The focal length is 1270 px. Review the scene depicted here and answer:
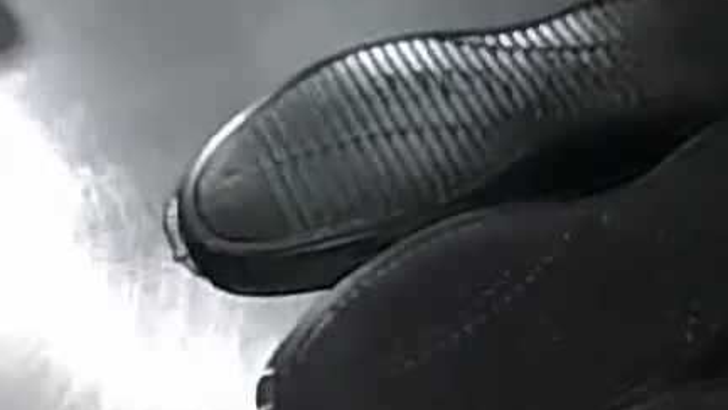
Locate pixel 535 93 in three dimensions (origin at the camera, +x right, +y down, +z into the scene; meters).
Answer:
(0.074, -0.048, 0.572)

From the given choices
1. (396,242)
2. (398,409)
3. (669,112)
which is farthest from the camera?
(669,112)

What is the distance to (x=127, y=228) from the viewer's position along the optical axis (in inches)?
29.31

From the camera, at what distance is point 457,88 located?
22.33 inches

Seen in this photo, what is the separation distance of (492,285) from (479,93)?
0.359ft

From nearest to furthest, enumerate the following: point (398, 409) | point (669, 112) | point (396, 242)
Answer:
1. point (398, 409)
2. point (396, 242)
3. point (669, 112)

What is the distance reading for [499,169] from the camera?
543mm

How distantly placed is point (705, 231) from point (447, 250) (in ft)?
0.346

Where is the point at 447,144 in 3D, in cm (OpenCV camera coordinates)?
(3.5, -2.6, 54.8)

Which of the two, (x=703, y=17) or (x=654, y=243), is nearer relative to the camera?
(x=654, y=243)

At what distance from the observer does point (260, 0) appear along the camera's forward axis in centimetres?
102.0

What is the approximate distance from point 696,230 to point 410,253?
0.383ft

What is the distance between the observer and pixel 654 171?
547 mm

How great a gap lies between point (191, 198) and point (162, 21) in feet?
1.776

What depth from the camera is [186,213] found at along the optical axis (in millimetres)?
520

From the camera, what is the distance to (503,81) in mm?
576

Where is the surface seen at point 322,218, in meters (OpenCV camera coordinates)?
(-0.017, 0.006, 0.526)

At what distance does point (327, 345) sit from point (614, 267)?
116mm

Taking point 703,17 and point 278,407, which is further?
point 703,17

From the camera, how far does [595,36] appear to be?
1.974 feet

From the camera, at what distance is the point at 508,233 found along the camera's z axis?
0.513 metres

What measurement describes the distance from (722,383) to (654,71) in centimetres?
16.3
